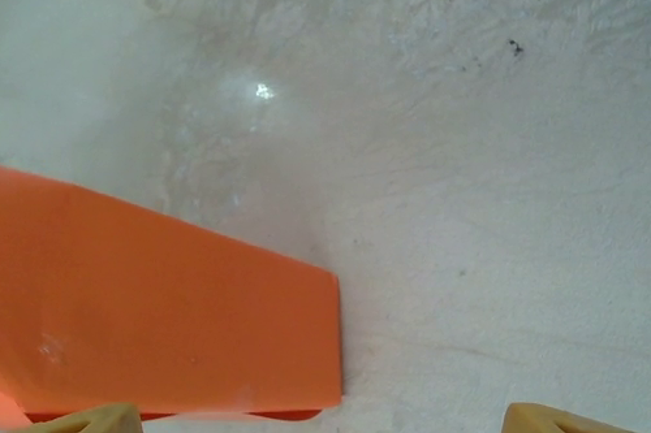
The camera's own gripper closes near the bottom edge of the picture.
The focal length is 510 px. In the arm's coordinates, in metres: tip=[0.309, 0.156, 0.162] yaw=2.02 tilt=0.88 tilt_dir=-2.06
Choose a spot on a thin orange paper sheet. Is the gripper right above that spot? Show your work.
Thin orange paper sheet: pixel (59, 298)
Spot straight below the gripper: (531, 384)
Error right in the picture ~ -0.091 m
Error up in the picture ~ 0.028 m
Picture right, in the arm's axes = (cos(yaw), sin(yaw)) = (cos(2.02), sin(2.02)) = (-0.434, 0.901)
Picture up, in the arm's axes = (-sin(yaw), cos(yaw)) = (-0.901, -0.434)
Move = error right * picture right + error up * picture up = -0.091 * (-0.434, 0.901) + 0.028 * (-0.901, -0.434) = (0.014, -0.094) m
New position = tip + move = (0.309, 0.156) + (0.014, -0.094) = (0.323, 0.062) m
Distance to move = sqrt(0.014**2 + (-0.094)**2) = 0.095 m
Lined up (within 0.02 m)? 0.095 >= 0.02, so no
